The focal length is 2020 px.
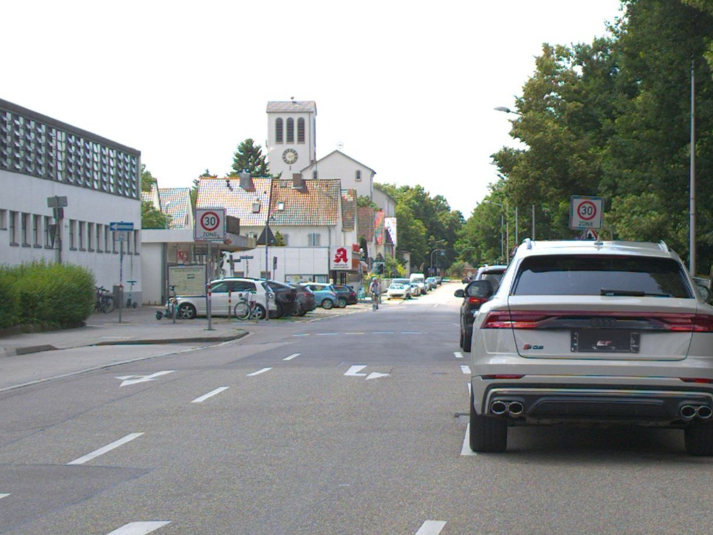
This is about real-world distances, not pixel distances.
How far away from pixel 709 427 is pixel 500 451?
160 centimetres

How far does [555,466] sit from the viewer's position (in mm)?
14883

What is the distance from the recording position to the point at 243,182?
56425 mm

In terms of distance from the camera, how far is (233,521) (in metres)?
11.6

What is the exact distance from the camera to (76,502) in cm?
1300

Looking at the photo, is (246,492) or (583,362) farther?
(583,362)

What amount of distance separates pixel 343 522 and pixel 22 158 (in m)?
60.0

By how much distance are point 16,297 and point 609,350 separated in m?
34.4

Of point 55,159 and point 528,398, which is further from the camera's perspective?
point 55,159

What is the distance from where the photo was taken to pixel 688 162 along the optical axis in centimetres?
4911

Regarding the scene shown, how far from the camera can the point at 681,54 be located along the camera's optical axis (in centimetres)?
4814

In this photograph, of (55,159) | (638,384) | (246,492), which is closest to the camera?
(246,492)

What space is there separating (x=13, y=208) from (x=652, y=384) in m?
55.7

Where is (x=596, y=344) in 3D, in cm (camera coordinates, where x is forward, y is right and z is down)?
(1451, 173, 55)

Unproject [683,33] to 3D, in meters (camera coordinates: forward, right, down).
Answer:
(44.02, 7.15, -5.08)

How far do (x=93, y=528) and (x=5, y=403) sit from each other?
12436 mm

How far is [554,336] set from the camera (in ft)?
47.8

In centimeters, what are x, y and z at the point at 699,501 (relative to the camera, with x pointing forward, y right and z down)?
(1280, 218, 147)

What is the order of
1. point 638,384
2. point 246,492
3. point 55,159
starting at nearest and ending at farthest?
point 246,492 → point 638,384 → point 55,159

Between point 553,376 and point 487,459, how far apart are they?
1140 millimetres

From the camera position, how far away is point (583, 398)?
1443cm

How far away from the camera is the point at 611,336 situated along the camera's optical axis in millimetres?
14513
